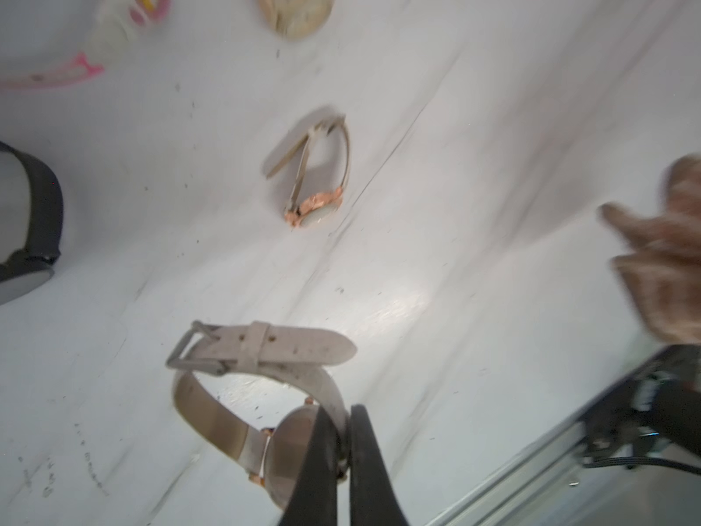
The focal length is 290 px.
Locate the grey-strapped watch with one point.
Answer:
[228, 428]

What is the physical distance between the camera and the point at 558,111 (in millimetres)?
238

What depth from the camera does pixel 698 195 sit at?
13.9cm

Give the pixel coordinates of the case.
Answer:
(293, 439)

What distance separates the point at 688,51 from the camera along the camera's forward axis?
0.905 ft

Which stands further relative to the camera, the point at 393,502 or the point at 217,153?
the point at 217,153

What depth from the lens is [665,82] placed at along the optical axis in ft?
0.896

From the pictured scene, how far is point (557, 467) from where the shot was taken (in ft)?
1.053

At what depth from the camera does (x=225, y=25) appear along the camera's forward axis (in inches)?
6.19

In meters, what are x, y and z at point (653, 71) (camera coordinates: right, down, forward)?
(0.280, -0.166, 0.266)

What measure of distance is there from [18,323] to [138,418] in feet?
0.253

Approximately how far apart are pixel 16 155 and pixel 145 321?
0.093 m

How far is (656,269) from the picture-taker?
0.503 ft

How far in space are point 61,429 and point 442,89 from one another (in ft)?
1.000

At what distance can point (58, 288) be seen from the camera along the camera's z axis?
15.7cm

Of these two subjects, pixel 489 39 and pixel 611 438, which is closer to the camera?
pixel 489 39

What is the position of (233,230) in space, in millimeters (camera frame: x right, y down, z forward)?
(-70, -18, 177)

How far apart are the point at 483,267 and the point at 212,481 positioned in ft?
0.806

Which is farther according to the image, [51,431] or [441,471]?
[441,471]
